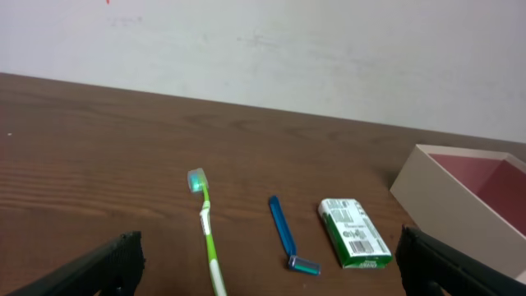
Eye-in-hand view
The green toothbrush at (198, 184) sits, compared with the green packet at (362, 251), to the left in the photo.
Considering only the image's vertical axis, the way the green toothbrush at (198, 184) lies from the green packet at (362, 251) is up.
